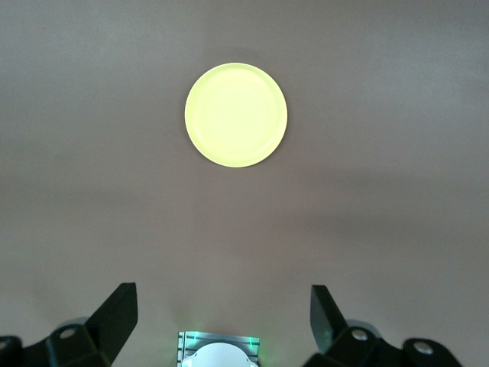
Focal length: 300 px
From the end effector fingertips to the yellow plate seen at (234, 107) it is 0.430 meters.
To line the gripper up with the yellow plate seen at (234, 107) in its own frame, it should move 0.007 meters to the left and 0.156 meters up.
